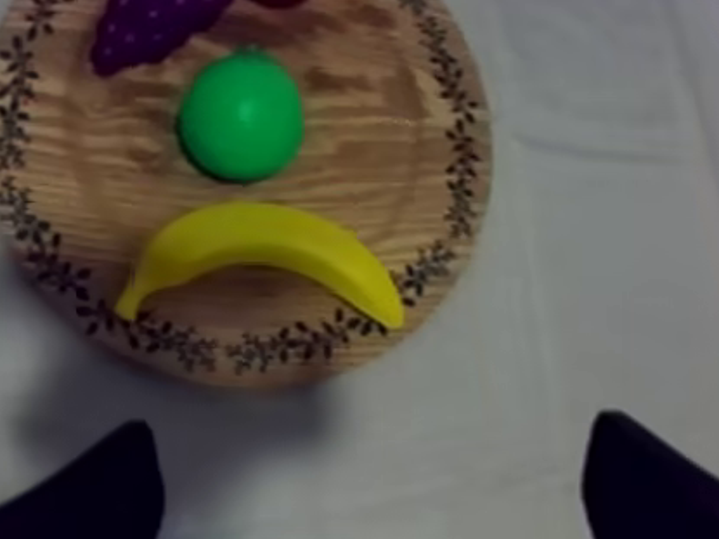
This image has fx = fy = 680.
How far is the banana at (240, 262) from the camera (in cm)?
34.3
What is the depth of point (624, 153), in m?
0.48
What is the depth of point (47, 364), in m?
0.30
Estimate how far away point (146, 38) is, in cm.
31.5
